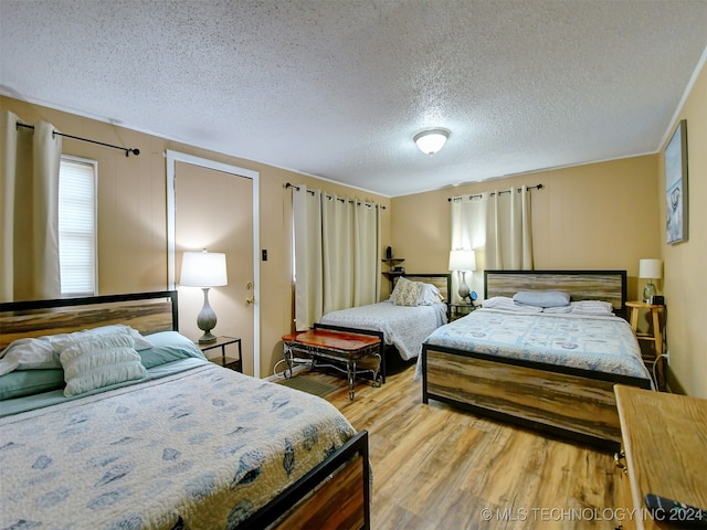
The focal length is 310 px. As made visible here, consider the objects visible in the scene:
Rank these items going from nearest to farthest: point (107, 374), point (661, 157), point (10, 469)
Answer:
point (10, 469) → point (107, 374) → point (661, 157)

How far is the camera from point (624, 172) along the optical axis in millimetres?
3584

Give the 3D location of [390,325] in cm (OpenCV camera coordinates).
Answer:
(42, 68, 353)

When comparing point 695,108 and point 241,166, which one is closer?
point 695,108

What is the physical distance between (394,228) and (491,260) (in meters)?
1.74

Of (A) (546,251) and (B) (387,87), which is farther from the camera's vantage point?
(A) (546,251)

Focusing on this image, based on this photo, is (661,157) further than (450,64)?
Yes

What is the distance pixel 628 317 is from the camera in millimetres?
3551

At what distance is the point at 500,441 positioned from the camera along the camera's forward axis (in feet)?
7.49

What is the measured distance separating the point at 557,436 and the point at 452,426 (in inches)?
29.2

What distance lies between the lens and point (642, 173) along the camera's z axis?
11.4 ft

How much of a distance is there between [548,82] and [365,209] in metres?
3.09

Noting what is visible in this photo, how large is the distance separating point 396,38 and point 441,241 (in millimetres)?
3673

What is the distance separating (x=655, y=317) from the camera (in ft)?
9.86

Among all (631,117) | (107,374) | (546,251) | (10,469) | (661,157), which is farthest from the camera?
(546,251)

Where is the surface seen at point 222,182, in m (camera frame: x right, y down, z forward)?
(-1.33, -0.84, 3.20)

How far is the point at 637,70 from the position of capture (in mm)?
1899

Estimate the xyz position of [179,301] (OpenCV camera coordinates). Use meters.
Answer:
(-1.59, 0.34, 2.87)

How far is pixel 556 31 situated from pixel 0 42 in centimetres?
281

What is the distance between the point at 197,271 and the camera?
267 centimetres

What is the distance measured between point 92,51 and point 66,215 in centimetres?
118

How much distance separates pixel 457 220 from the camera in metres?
4.73

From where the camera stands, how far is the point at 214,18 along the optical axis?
4.79 ft
